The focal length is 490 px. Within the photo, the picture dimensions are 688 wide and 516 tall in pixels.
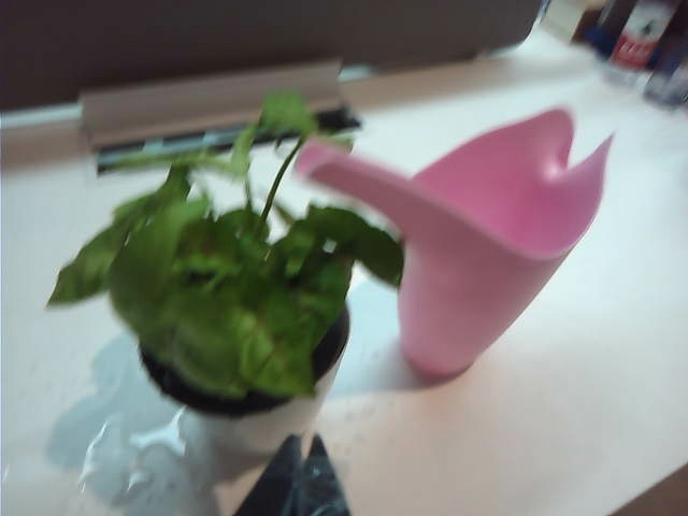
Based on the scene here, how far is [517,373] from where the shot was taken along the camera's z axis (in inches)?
18.95

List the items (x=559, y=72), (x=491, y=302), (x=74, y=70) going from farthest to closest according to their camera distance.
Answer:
(x=559, y=72) > (x=74, y=70) > (x=491, y=302)

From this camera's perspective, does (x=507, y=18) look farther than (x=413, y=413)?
Yes

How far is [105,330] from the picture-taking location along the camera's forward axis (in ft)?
1.54

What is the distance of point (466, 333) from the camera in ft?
1.26

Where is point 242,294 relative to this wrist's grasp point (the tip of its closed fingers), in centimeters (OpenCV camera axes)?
(-4.3, -2.2, 13.3)

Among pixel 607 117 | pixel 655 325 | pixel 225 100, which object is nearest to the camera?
pixel 655 325

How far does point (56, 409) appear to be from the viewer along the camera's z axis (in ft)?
1.35

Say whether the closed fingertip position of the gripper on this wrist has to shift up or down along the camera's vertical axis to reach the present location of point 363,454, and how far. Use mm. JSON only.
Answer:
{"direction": "down", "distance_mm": 127}

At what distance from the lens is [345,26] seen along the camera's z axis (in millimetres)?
774

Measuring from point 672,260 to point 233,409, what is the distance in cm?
58.0

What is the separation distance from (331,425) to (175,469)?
0.13m

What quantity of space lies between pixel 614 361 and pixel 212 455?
399 millimetres

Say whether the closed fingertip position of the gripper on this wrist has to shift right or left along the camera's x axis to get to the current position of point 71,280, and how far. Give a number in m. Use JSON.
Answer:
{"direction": "left", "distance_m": 0.121}

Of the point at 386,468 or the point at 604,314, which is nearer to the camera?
the point at 386,468

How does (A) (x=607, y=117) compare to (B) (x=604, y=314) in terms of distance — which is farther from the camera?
(A) (x=607, y=117)

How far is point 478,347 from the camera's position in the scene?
0.41m

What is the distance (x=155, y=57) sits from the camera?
0.68 m

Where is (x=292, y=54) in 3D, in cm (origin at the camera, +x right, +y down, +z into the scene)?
(-9.4, -32.1, 76.7)

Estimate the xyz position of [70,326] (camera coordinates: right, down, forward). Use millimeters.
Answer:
(-270, 64, 468)

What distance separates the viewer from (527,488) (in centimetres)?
40.6

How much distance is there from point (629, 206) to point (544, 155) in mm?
352

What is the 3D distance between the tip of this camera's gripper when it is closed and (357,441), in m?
0.35

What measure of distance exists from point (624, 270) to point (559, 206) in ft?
0.90

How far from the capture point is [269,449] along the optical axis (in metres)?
0.38

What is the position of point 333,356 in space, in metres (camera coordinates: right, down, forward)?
(-0.013, 0.064, 0.321)

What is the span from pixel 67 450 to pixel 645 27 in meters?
1.05
